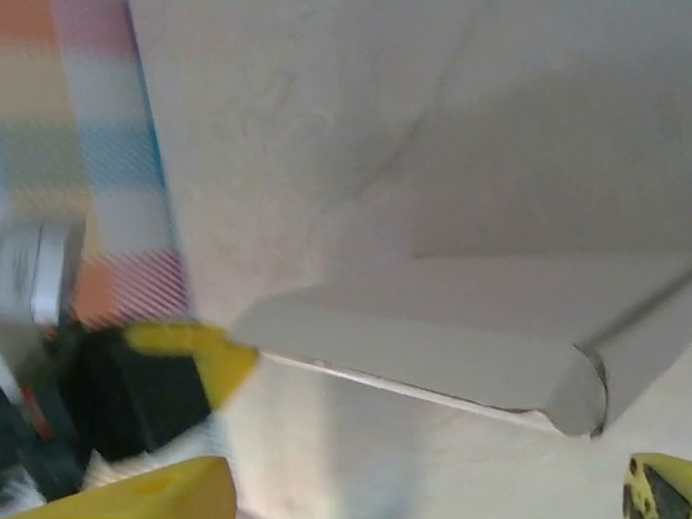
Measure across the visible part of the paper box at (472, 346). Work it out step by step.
True size: about 18.6 cm
Edge pixels: (262, 350), (690, 342)
Size in the image = sqrt((690 - 262)^2 + (350 - 342)^2) = 428 px
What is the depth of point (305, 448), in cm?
54.7
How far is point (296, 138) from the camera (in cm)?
45.8
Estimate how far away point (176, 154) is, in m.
0.643
